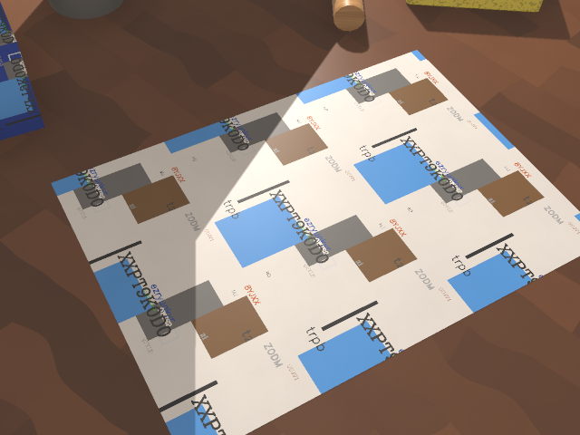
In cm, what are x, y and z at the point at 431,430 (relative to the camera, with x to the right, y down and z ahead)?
(7.5, 11.2, 37.4)

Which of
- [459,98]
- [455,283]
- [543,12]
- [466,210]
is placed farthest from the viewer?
[543,12]

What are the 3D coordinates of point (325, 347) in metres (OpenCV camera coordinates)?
(0.020, 0.074, 0.400)

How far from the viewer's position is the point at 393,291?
1.393 ft

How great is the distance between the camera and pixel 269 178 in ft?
1.554

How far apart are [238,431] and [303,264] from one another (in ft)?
0.364

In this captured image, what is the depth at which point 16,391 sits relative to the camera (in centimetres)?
37.7

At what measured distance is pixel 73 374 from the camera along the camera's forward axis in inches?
15.11

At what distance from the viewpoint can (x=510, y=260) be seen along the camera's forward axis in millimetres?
442

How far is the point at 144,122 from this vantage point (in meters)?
0.500

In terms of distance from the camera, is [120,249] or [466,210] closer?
[120,249]

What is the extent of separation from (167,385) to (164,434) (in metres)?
0.027

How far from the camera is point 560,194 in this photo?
0.477 metres

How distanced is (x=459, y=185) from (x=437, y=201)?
0.022 meters

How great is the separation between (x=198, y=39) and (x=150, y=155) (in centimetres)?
12.6

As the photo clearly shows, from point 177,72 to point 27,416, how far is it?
0.275 meters

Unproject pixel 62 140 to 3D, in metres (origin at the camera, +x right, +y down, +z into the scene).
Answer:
(-0.157, -0.053, 0.486)

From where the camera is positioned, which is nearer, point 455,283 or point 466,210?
point 455,283

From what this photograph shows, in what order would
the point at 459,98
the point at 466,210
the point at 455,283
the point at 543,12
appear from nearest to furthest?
the point at 455,283 < the point at 466,210 < the point at 459,98 < the point at 543,12

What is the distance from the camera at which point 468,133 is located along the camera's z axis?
1.665 feet

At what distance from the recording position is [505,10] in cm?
59.7

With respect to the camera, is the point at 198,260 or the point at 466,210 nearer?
the point at 198,260

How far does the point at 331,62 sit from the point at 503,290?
8.85 inches
